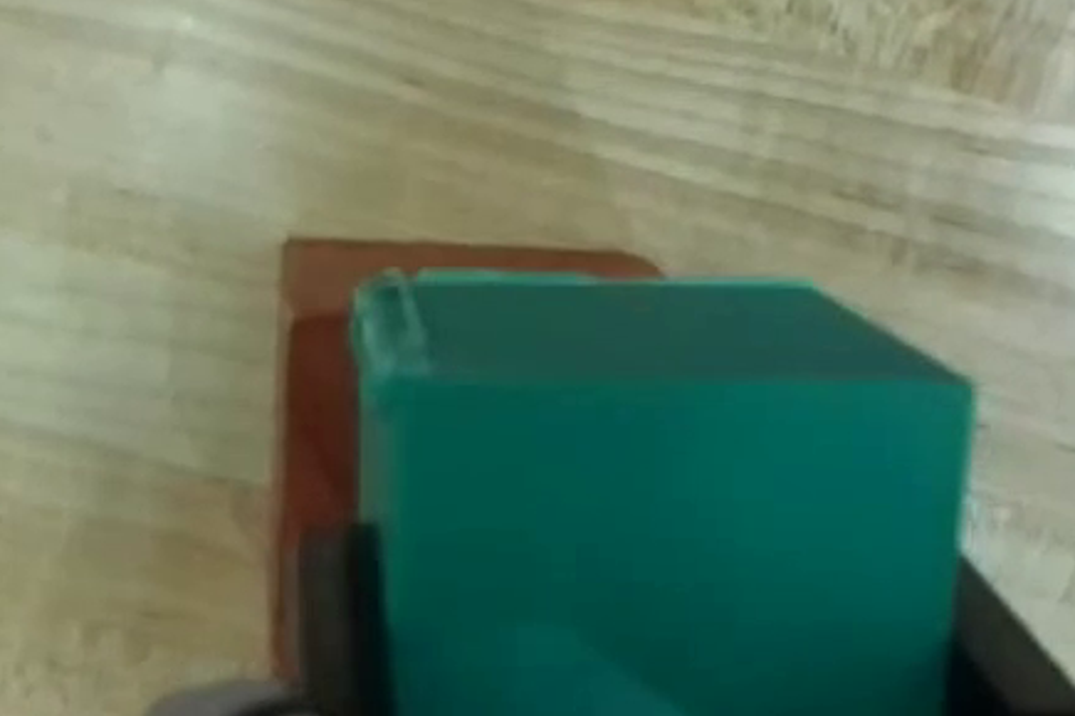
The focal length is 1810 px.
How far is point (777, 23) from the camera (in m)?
0.239
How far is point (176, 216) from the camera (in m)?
0.246
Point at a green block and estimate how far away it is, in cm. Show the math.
Location: (666, 453)
Opposite edges: (384, 586), (954, 591)
Apparent span = sqrt((954 - 384)^2 + (591 - 586)^2) = 570 px
Actual span: about 4.5 cm
Distance = focal length * actual span / apparent span = 1810 * 4.5 / 570 = 14.3 cm
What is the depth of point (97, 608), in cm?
26.1
